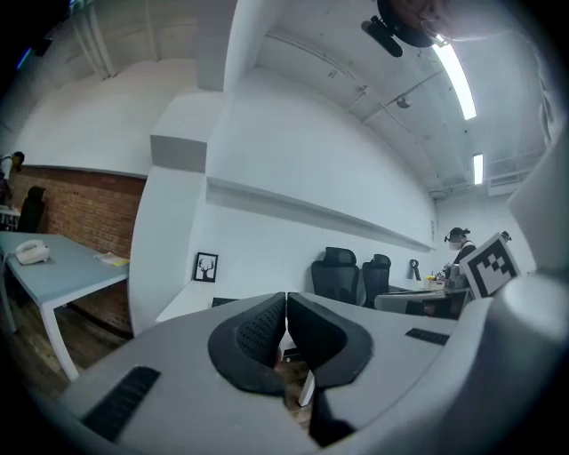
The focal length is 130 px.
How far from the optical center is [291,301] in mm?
97

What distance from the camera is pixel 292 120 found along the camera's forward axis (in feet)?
3.586

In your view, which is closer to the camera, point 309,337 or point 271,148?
point 309,337

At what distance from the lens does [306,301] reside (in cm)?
8.9

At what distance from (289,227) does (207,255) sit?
69.4 centimetres

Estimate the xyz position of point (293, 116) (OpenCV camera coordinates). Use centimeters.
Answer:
(8.2, -108.2, 110.3)

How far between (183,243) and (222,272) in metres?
0.363

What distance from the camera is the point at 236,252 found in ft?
3.224

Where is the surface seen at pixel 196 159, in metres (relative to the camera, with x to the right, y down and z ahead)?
(-0.562, -0.422, 0.701)

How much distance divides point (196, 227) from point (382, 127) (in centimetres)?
279.2

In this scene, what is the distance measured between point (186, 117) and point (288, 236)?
1.176 m

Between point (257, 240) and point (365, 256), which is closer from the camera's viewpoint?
point (257, 240)

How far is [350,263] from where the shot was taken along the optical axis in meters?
1.203

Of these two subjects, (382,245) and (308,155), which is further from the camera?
(382,245)

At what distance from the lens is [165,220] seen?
2.182 feet

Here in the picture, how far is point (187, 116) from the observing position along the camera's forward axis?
604 mm

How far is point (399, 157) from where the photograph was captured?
1.961 metres
